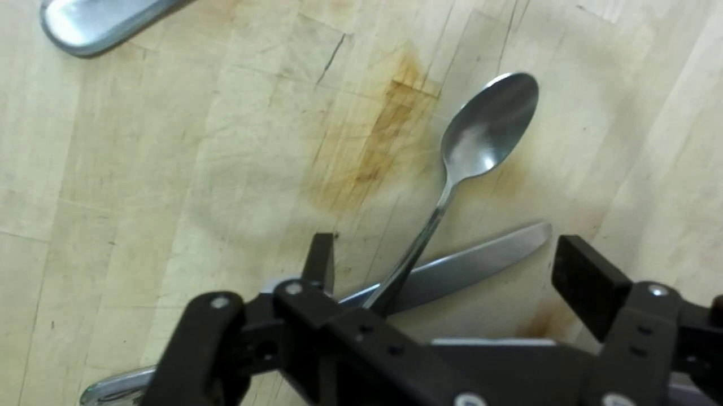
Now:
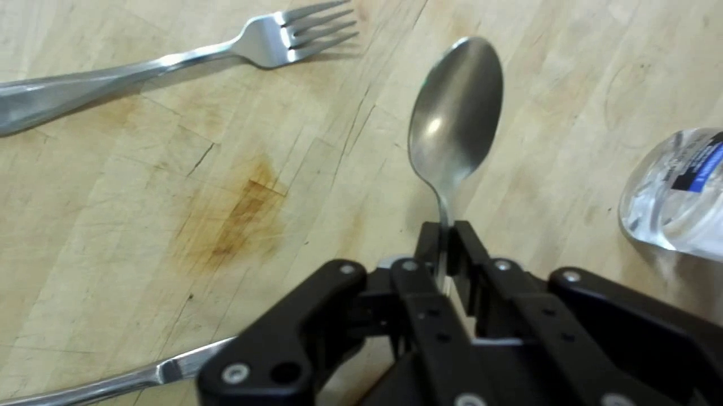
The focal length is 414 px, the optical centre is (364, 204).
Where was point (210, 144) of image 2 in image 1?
[341, 35]
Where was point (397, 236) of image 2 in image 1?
[579, 137]
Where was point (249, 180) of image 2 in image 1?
[393, 81]
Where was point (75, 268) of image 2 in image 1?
[205, 214]
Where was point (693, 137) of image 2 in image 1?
out of view
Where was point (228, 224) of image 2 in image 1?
[371, 142]
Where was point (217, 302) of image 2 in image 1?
[366, 240]
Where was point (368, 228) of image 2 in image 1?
[543, 130]
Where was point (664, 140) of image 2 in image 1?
out of view
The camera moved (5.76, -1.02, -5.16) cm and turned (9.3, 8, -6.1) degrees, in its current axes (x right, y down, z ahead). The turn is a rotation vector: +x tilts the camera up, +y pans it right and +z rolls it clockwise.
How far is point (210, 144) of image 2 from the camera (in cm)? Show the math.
In image 1: (341, 35)
Lens distortion: small
Corrected for the turn = (341, 35) rotated by (-9.3, -8, 6.1) degrees = (299, 103)
Shift in x = 299 - 210 = 89 px
Pixels from centre = 299 - 364 = -65 px
Depth = (focal length × move right - pixels from centre × move ahead) / shift = (414 × 5.76 - (-65) × (-5.16)) / 89 = (2384.64 - 335.4) / 89 = 2049.24 / 89 = 23.0 cm
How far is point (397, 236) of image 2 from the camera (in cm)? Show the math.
In image 1: (579, 137)
Lens distortion: small
Corrected for the turn = (579, 137) rotated by (-9.3, -8, 6.1) degrees = (511, 225)
Shift in x = 511 - 397 = 114 px
Pixels from centre = 511 - 364 = 147 px
Depth = (focal length × move right - pixels from centre × move ahead) / shift = (414 × 5.76 - 147 × (-5.16)) / 114 = (2384.64 - (-758.52)) / 114 = 3143.16 / 114 = 27.6 cm
